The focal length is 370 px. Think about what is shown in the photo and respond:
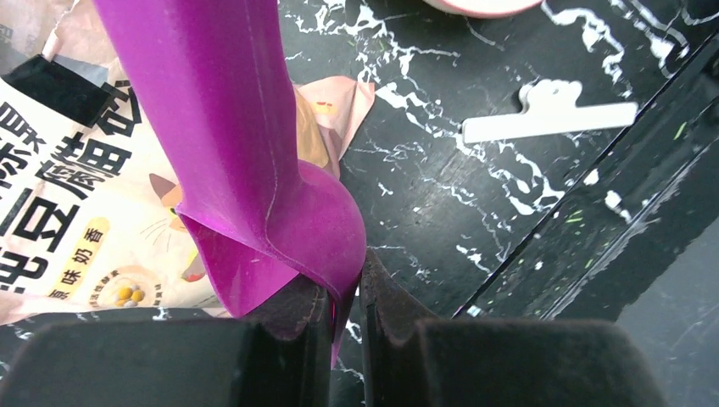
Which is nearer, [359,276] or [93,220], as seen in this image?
[359,276]

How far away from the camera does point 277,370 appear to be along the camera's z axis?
1.65 inches

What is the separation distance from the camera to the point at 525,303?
35.6 cm

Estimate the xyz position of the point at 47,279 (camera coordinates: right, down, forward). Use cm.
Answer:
(-15.9, 3.8, 18.8)

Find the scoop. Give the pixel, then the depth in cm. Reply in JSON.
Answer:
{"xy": [229, 127], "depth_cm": 6.0}

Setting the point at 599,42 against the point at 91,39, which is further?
the point at 599,42

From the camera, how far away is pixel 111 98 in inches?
6.43

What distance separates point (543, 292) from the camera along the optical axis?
1.159ft

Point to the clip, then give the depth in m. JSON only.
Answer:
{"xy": [550, 118], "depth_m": 0.317}

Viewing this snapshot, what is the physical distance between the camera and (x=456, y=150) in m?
0.333

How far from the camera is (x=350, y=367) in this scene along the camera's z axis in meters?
0.369

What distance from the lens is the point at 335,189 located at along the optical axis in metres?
0.110

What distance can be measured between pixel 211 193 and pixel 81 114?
0.411 ft

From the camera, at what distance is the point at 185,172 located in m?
0.073

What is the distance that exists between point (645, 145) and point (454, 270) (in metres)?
0.207

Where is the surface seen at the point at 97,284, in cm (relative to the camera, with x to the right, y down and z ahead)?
(-14.4, 4.4, 20.4)

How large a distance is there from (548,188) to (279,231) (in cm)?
32.0

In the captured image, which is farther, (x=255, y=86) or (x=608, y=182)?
(x=608, y=182)

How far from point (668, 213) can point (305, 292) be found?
0.392 m

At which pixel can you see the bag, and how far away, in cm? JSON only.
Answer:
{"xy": [68, 195], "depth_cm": 19.4}
